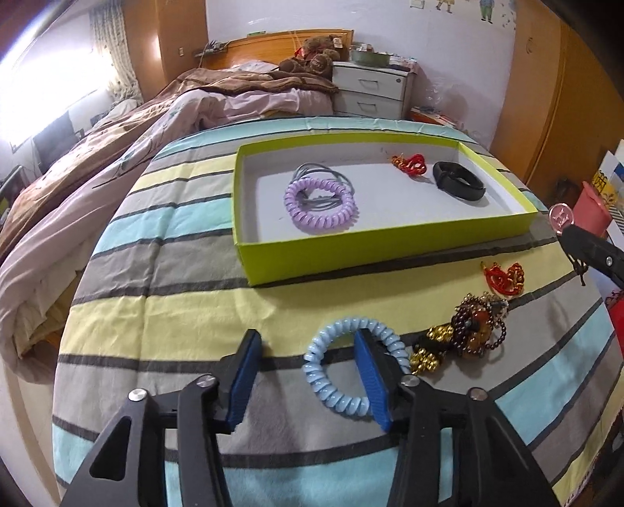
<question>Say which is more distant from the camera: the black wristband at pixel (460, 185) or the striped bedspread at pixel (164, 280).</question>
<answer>The black wristband is deeper.</answer>
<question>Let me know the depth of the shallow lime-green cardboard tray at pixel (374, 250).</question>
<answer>5.6in.</answer>
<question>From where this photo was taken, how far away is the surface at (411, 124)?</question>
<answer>That's 13.4in.</answer>
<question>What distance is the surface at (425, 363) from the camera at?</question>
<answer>It's about 4.2in away.</answer>
